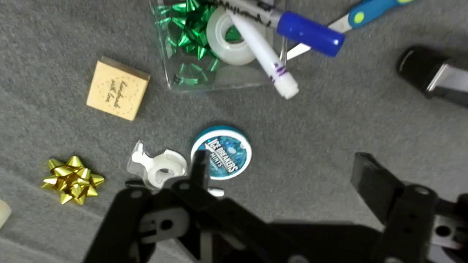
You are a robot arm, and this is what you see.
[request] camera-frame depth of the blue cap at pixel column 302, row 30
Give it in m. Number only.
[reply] 0.189
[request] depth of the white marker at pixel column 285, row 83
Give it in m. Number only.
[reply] 0.211
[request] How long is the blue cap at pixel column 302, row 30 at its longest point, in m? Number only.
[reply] 0.047
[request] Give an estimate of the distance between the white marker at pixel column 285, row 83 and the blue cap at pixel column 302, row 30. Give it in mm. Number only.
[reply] 41
